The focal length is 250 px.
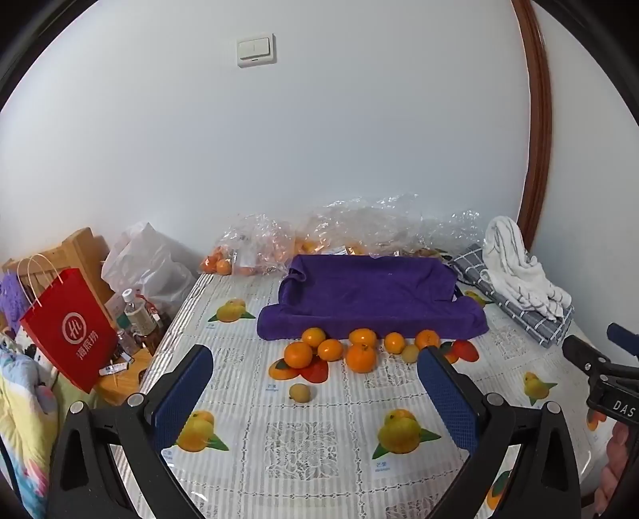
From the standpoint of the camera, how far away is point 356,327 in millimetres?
363

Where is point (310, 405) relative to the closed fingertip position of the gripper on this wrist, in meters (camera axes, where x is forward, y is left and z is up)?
(0.146, 0.007, -0.125)

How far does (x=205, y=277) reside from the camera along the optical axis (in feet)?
1.745

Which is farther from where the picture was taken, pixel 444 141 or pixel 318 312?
pixel 444 141

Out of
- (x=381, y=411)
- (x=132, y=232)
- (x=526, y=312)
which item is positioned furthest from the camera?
(x=132, y=232)

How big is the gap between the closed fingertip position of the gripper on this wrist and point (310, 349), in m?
0.211

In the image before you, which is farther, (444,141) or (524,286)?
(444,141)

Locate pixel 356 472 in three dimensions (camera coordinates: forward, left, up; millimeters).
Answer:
(196, -42, -206)

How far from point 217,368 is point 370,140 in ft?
1.837

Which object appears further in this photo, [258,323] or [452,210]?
[452,210]

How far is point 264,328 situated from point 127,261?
1.253 ft

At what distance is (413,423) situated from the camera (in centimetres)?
24.1

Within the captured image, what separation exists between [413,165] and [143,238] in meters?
0.674

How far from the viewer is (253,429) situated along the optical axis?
0.243m

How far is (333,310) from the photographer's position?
1.391 feet

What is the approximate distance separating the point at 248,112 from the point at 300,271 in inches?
15.48

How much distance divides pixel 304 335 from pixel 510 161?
74.6cm

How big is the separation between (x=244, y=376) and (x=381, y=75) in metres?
0.664

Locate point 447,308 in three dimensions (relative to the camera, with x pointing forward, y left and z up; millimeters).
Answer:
(414, -245, -59)

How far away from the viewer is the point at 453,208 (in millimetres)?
588

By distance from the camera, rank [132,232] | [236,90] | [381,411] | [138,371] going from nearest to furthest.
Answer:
[381,411] → [236,90] → [138,371] → [132,232]

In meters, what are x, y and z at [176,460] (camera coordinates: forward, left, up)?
(0.192, 0.164, -0.216)

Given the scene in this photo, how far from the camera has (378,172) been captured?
54.8cm

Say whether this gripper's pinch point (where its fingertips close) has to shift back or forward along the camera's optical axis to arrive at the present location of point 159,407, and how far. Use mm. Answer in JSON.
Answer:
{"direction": "back", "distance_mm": 70}

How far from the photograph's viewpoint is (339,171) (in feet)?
1.797

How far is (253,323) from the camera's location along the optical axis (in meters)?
0.408

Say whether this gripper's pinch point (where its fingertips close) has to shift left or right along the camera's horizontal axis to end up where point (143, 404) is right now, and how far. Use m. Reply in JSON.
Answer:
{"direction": "left", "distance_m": 0.058}
